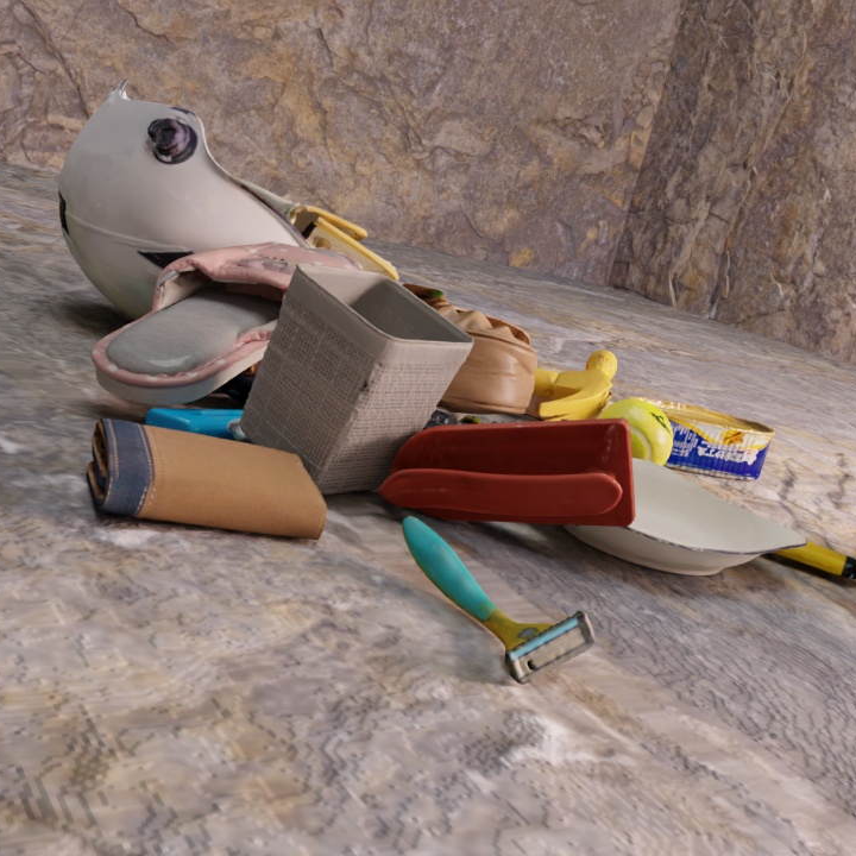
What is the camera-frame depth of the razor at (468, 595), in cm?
51.7
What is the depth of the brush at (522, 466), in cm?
63.4
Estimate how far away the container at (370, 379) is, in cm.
66.2
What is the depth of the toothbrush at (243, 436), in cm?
77.1
